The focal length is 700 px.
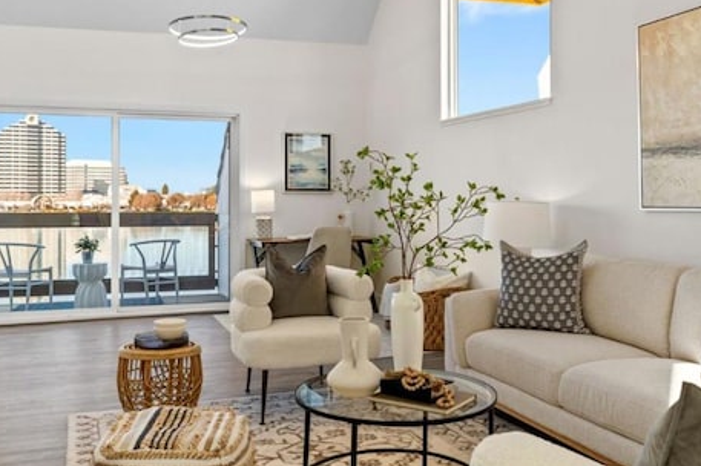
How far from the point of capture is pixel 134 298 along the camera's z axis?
23.7 feet

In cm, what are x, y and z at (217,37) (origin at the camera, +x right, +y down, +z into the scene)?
(-105, -154, 548)

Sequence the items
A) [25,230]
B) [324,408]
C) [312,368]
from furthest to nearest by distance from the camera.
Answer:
[25,230] → [312,368] → [324,408]

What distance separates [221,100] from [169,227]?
1436 mm

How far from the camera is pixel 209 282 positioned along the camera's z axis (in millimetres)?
7498

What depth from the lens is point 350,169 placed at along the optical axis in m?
7.72

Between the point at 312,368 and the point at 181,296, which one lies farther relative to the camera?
the point at 181,296

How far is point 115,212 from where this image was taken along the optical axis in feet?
23.1

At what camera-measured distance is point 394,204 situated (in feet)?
21.7

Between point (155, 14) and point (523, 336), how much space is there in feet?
16.6

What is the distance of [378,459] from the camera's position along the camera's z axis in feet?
10.6

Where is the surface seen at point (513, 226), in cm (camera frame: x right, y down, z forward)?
(100, -4, 437)

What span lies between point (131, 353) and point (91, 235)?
404 cm

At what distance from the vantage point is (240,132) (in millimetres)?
7386

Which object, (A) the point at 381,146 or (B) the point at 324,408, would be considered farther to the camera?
(A) the point at 381,146

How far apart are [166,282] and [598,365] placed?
5.24 m

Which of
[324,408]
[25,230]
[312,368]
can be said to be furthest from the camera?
[25,230]

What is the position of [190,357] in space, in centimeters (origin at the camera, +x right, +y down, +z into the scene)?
(-78, 61, 345)

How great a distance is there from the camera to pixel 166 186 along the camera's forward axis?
7.27 metres

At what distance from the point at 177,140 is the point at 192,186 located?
0.51 meters

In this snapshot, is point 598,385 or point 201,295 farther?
point 201,295

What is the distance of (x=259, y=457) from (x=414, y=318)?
1044mm

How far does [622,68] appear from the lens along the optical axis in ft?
13.3
